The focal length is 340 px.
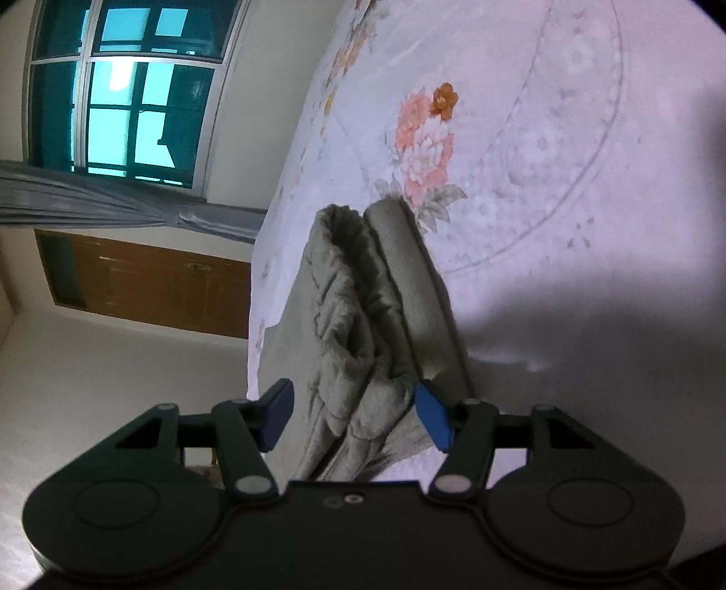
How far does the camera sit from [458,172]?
0.605 ft

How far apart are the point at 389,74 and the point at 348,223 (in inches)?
8.74

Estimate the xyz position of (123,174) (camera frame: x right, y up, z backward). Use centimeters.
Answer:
(-148.9, 87.5, -165.4)

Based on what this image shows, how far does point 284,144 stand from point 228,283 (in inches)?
42.69

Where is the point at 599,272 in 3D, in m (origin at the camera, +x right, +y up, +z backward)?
(0.087, 0.014, -0.098)

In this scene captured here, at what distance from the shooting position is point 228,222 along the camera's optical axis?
1.80 meters

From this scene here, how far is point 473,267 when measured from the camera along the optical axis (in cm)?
16.6

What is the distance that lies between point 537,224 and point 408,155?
0.15m

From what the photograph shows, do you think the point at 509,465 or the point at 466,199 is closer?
the point at 509,465

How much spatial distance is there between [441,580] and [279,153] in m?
1.93

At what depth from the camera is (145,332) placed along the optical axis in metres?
2.47

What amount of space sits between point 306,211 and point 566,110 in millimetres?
535

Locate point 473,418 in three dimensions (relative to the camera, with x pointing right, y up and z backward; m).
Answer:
(0.032, -0.029, -0.086)

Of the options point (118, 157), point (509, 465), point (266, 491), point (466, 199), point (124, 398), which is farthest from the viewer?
point (124, 398)

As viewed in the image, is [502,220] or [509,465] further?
[502,220]

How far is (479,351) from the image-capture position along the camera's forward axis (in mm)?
153

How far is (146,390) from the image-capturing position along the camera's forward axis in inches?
86.24

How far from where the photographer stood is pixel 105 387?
6.689 ft

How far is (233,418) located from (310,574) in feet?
0.19

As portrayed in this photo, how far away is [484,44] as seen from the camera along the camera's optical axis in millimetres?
158

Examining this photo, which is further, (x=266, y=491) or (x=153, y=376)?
(x=153, y=376)

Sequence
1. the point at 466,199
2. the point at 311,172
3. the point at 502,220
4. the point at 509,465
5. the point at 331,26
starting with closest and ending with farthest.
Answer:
the point at 509,465
the point at 502,220
the point at 466,199
the point at 311,172
the point at 331,26

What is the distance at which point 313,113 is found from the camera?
77.5 cm
